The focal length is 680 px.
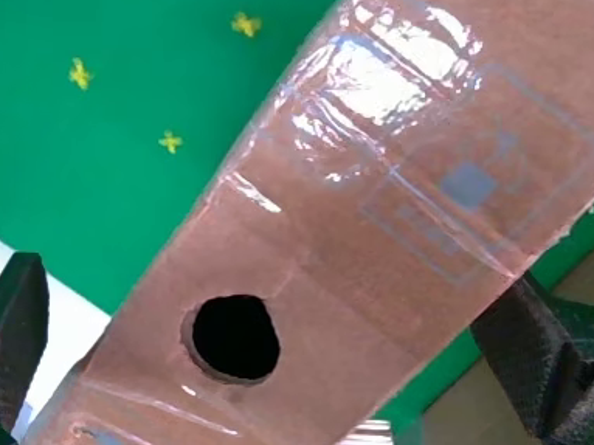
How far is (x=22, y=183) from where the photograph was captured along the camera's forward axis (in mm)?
420

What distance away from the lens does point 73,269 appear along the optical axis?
17.36 inches

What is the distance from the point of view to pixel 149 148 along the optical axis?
15.56 inches

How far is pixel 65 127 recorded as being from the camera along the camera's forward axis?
15.72 inches

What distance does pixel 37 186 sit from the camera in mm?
419

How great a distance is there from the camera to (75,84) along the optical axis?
387mm

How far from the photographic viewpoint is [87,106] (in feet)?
1.28
